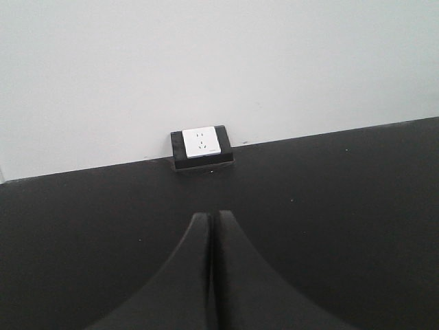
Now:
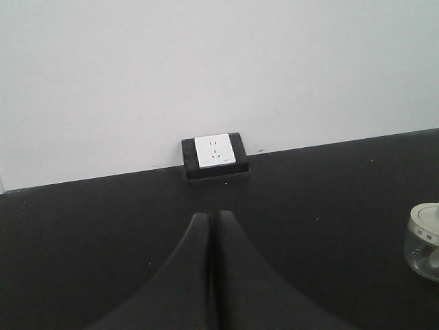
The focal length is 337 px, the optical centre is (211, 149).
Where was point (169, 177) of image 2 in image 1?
[159, 166]
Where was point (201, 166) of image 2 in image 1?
[188, 156]
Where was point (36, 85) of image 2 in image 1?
[34, 81]
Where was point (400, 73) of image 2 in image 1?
[373, 70]
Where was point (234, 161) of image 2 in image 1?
[219, 151]
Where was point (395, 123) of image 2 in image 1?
[369, 116]
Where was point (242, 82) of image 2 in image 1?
[226, 78]
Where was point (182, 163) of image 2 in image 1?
[171, 154]
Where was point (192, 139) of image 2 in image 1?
[180, 132]
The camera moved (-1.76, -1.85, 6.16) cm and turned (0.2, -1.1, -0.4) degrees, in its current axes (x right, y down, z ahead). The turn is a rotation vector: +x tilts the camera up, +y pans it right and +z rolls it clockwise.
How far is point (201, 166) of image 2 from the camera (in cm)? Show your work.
Same point in image 1: (188, 156)
Lens distortion: small
Corrected for the turn = (188, 156) rotated by (-0.2, 1.1, 0.4) degrees = (194, 157)
Shift in y = 157 - 166 = -9 px, too small to triangulate
Depth by eye ≈ 76.3 cm
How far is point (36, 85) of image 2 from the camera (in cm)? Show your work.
Same point in image 1: (34, 81)
Lens distortion: small
Corrected for the turn = (34, 81) rotated by (-0.2, 1.1, 0.4) degrees = (43, 82)
Shift in x = 43 - 36 = 7 px, too small to triangulate
Depth by eye ≈ 71.9 cm
